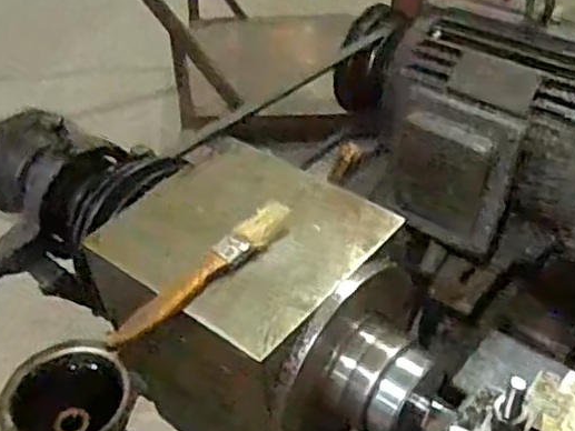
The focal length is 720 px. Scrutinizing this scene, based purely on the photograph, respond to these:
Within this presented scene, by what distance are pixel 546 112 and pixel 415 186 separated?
0.438ft

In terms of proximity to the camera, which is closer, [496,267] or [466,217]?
[466,217]

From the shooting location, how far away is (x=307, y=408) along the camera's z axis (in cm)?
47.3

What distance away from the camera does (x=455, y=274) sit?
73.9cm

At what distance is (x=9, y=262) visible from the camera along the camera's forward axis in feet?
2.031

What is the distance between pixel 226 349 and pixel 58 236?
0.251 metres

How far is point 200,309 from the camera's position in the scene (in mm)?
457

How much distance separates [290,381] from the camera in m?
0.443

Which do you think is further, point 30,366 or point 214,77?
point 214,77

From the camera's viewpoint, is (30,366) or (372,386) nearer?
(372,386)

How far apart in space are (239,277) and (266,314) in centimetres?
3.6

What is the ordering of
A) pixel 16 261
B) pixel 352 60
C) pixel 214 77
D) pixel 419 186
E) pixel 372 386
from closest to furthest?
pixel 372 386 < pixel 16 261 < pixel 419 186 < pixel 352 60 < pixel 214 77

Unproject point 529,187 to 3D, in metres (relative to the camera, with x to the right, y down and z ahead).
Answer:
(0.232, -0.027, 0.690)

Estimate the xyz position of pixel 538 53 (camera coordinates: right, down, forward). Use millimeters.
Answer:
(235, -151, 681)

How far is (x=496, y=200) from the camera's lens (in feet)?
2.130

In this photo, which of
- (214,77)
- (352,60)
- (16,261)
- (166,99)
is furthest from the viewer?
(166,99)

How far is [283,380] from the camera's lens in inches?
17.41

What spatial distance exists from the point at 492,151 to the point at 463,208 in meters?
0.060

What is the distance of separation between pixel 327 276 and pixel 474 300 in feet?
1.060

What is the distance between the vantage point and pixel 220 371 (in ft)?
1.552

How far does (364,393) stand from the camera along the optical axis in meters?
0.460

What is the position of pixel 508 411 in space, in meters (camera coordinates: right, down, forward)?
(0.135, 0.120, 0.431)

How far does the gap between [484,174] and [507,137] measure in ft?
0.126
